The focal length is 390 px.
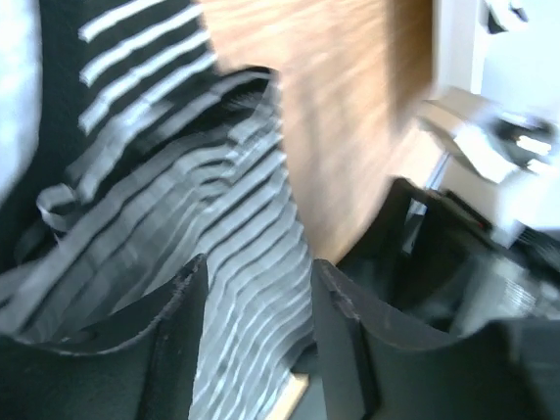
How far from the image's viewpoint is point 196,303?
117 millimetres

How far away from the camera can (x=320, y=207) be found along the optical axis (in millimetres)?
278

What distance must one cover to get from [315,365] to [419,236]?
0.096 m

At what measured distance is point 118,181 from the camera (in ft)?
0.395

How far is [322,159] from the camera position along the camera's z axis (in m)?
0.268

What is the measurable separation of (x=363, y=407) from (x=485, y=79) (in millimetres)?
620

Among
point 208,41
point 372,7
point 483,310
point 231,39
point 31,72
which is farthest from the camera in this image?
point 372,7

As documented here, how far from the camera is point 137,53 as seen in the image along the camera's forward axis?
12.0 centimetres

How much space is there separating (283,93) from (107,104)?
0.119 m

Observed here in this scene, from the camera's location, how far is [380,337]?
2.75 inches

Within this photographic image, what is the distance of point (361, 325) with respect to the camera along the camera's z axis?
0.080 metres

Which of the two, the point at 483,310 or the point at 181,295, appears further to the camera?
the point at 483,310

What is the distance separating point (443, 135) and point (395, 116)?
0.185 m

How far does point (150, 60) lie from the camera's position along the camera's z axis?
125 mm

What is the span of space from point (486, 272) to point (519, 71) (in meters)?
0.488

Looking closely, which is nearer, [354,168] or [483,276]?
[483,276]

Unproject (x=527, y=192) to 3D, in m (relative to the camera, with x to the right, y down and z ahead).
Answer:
(0.125, -0.009, 0.195)

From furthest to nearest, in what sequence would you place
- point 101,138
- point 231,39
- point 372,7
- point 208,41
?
point 372,7, point 231,39, point 208,41, point 101,138

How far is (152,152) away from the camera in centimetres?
13.0

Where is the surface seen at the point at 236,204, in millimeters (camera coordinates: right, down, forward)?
(-18, -2, 162)

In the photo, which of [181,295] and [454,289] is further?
[454,289]

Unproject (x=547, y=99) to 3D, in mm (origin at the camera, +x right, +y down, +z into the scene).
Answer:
(378, -156, 549)
